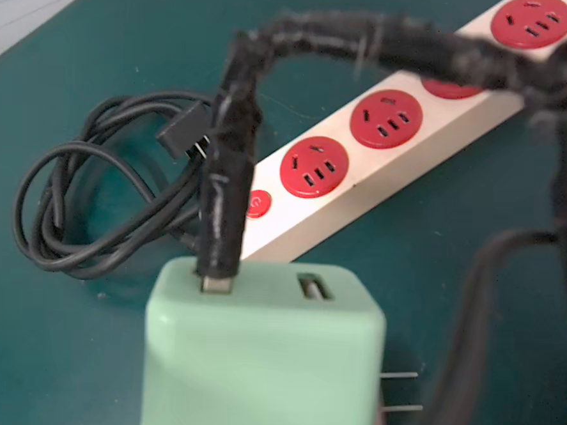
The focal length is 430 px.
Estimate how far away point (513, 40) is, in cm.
22.6
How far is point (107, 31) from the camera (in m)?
0.425
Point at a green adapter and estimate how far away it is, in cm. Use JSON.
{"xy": [263, 358], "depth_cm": 7.1}
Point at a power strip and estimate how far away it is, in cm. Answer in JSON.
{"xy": [408, 124], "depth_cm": 22.8}
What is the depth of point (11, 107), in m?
0.418
